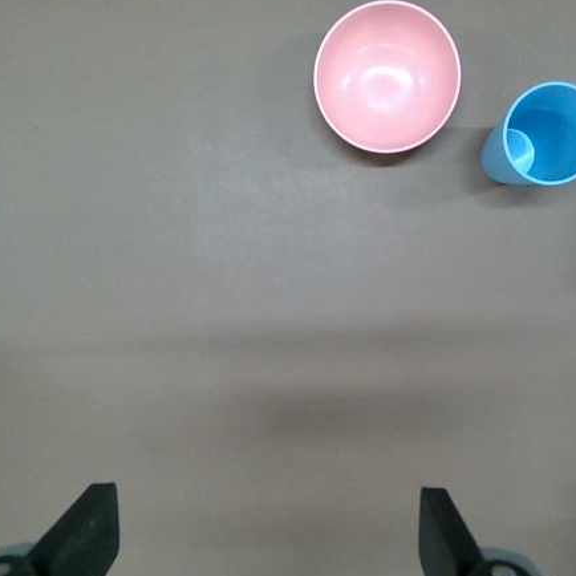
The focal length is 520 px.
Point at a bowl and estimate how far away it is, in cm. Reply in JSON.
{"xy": [388, 63], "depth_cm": 50.6}
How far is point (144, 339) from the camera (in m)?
0.561
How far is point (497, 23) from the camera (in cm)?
51.3
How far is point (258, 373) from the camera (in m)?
0.562
